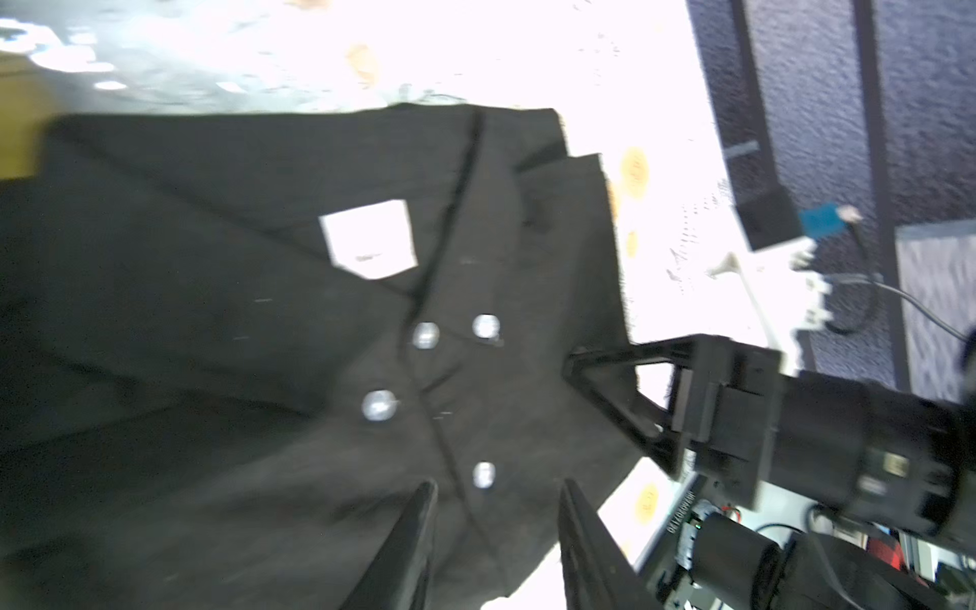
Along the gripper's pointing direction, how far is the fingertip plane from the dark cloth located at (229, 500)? 0.5 in
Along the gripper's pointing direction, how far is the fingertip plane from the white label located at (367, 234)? 3.2 in
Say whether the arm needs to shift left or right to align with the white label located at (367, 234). left
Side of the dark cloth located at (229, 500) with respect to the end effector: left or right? left
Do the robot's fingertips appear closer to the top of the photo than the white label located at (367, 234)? no
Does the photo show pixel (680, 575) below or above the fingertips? below
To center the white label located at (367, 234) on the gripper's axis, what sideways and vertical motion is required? 2.1 in to the left / 1.8 in up
